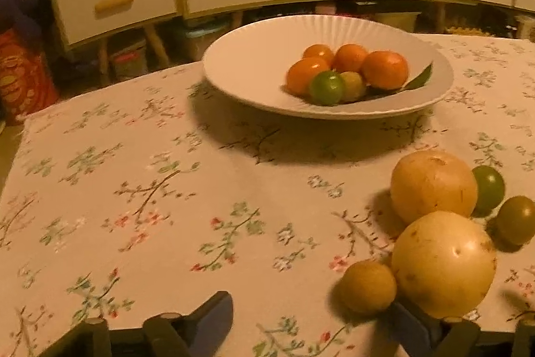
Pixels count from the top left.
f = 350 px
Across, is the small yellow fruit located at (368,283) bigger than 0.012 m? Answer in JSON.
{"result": true}

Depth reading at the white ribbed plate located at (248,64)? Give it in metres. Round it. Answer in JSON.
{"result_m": 0.29}

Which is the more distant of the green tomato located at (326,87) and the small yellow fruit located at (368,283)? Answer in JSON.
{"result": "green tomato"}

